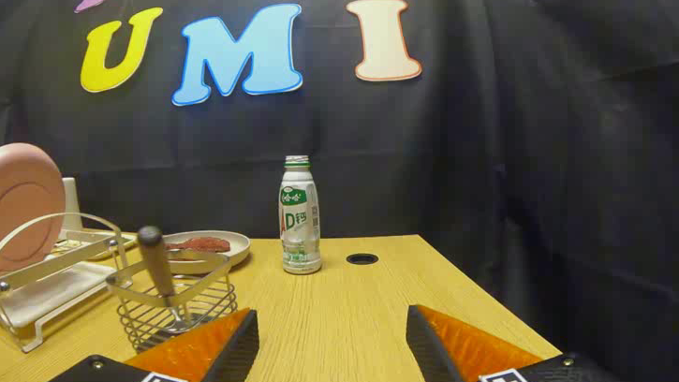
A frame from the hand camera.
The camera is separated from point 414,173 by 70 centimeters.
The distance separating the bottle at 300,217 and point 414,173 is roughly 36 centimeters.
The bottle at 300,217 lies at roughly 44 centimeters from the camera.
